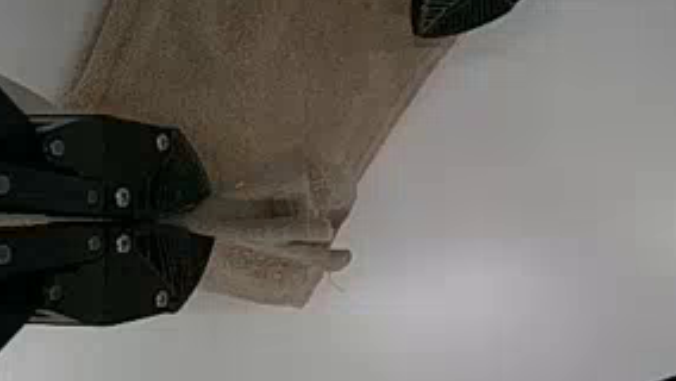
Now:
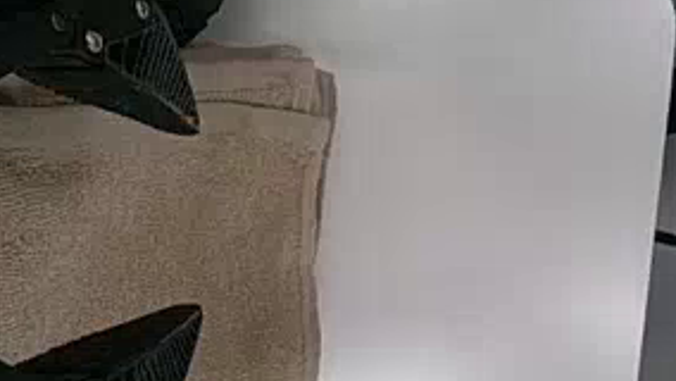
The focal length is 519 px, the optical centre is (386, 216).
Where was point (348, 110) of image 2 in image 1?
out of view
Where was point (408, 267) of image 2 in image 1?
[565, 73]
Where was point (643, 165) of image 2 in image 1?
out of view
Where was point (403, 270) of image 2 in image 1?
[560, 75]
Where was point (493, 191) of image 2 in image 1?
[656, 4]
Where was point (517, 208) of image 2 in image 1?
[675, 26]
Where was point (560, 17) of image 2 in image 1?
out of view
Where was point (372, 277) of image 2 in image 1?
[533, 77]
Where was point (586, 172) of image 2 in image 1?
out of view
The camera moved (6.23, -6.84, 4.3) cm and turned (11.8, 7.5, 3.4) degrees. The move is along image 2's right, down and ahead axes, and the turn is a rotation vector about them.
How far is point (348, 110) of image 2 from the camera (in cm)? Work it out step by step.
In image 1: out of view, so can't triangulate
Estimated depth: about 32.9 cm
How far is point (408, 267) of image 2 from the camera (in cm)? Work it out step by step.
In image 1: (565, 73)
Lens distortion: small
With the camera's turn undone = (565, 73) rotated by (-11.8, -7.5, -3.4) degrees = (482, 179)
Disparity in y = 179 - 267 = -88 px
Pixels from centre = 179 - 216 = -37 px
Depth = (focal length * move down - pixels from centre * move ahead) / disparity = (519 * (-6.84) - (-37) * 4.3) / (-88) = (-3549.96 - (-159.1)) / (-88) = -3390.86 / (-88) = 38.5 cm
